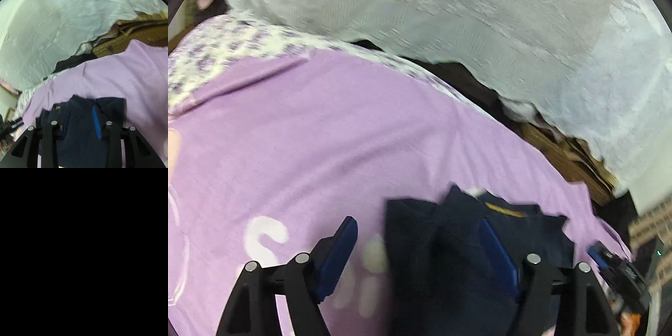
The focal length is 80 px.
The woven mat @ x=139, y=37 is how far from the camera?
In this image, the depth of the woven mat @ x=139, y=37 is roughly 26.7 centimetres.
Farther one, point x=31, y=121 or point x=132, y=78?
Between point x=31, y=121 and point x=132, y=78, the greater distance from the camera belongs to point x=31, y=121.
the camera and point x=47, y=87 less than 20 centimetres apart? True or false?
False
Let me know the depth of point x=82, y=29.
From the viewpoint of this photo, point x=82, y=29 is 31.8 centimetres away.
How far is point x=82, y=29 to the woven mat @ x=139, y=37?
The distance of point x=82, y=29 from the woven mat @ x=139, y=37 is about 28.2 centimetres.
